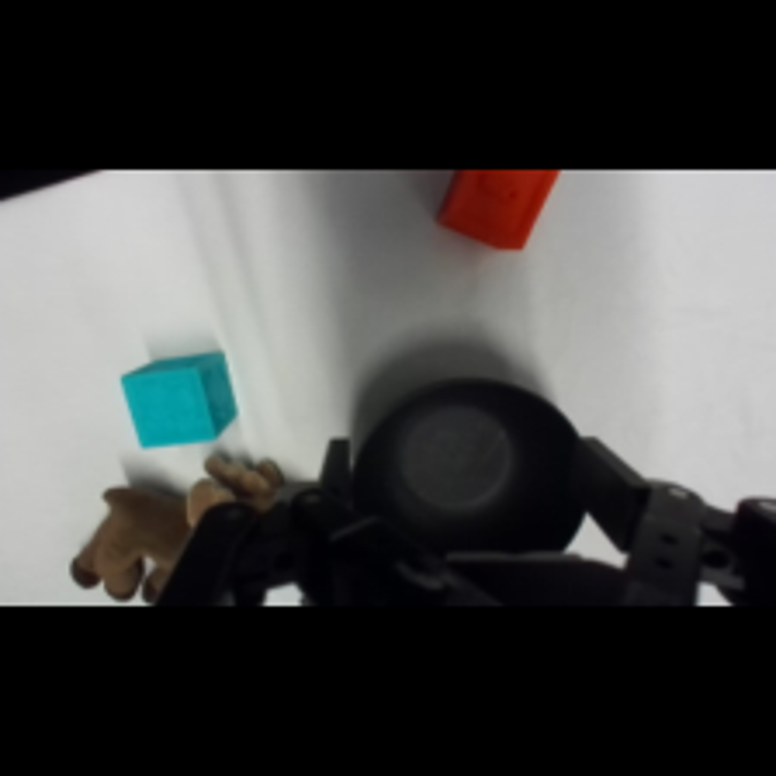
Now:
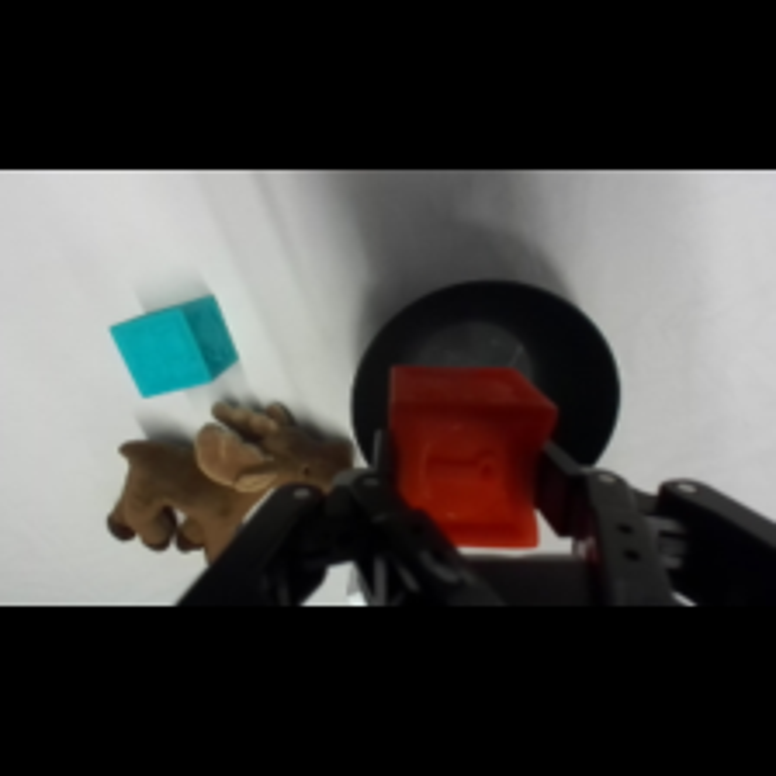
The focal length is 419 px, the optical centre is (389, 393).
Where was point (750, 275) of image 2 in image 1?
[698, 394]
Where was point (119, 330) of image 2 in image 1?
[130, 380]
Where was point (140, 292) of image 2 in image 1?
[149, 341]
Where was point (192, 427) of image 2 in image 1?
[180, 479]
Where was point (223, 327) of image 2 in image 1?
[228, 384]
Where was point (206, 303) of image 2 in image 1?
[215, 359]
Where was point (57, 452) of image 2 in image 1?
[27, 487]
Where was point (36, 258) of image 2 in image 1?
[49, 297]
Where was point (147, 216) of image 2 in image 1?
[171, 275]
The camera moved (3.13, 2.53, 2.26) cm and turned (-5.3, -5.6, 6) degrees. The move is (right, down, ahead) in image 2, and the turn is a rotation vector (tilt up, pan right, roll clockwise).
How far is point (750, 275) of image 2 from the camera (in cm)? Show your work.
Same point in image 1: (698, 394)
Lens distortion: small
With the camera's turn undone = (698, 394) rotated by (5.3, 5.6, -6) degrees = (765, 316)
Shift in y = 316 - 275 = 41 px
Pixels from centre = 316 - 393 = -77 px
Depth = (focal length * move down - pixels from centre * move ahead) / shift = (419 * 2.53 - (-77) * 2.26) / 41 = (1060.07 - (-174.02)) / 41 = 1234.09 / 41 = 30.1 cm
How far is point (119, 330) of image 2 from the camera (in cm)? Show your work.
Same point in image 1: (130, 380)
Lens distortion: small
With the camera's turn undone = (130, 380) rotated by (5.3, 5.6, -6) degrees = (181, 367)
Shift in x = 181 - 119 = 62 px
Pixels from centre = 181 - 389 = -208 px
Depth = (focal length * move right - pixels from centre * move ahead) / shift = (419 * 3.13 - (-208) * 2.26) / 62 = (1311.47 - (-470.08)) / 62 = 1781.55 / 62 = 28.7 cm
